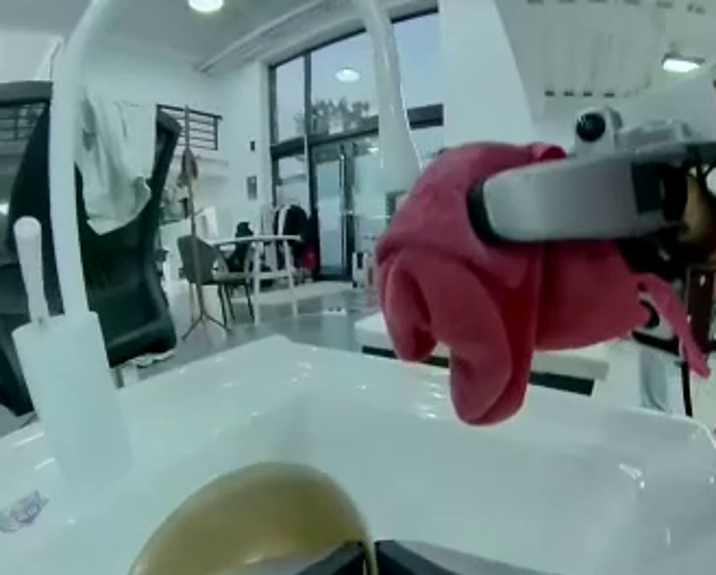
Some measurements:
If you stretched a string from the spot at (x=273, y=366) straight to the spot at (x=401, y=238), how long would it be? 0.272 m
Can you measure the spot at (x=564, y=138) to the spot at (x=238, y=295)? 3.609 m
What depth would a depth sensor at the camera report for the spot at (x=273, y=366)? 0.350 m
